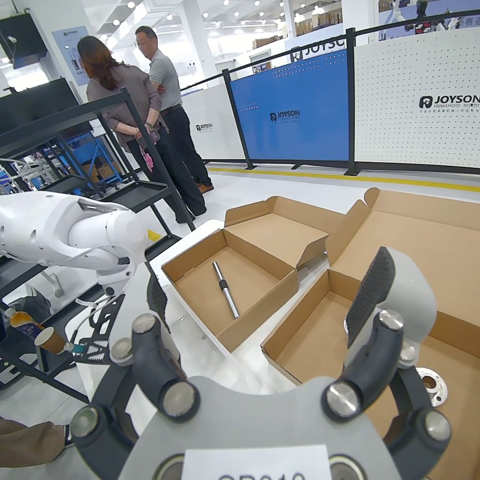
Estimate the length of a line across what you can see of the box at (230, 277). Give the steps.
Real size ~ 21.5 cm
Endpoints: (194, 311), (261, 249)
Apparent size = sqrt((261 - 194)**2 + (311 - 249)**2) = 91 px
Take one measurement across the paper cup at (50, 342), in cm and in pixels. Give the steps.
Real size ~ 9.0 cm
Endpoints: (40, 332), (61, 352)
Apparent size = sqrt((61 - 40)**2 + (352 - 332)**2) = 29 px
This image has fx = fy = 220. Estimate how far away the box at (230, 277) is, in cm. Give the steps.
Depth = focal length * real size / apparent size = 220 * 21.5 / 91 = 52.0 cm
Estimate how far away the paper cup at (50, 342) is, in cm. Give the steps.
Depth = focal length * real size / apparent size = 220 * 9.0 / 29 = 68.3 cm
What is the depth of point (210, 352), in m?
0.430
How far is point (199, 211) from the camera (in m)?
2.050
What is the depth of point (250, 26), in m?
3.346
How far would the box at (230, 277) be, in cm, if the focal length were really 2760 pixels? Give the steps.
Depth = focal length * real size / apparent size = 2760 * 21.5 / 91 = 652.1 cm
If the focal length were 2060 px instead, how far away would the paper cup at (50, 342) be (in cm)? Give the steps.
Depth = focal length * real size / apparent size = 2060 * 9.0 / 29 = 639.3 cm
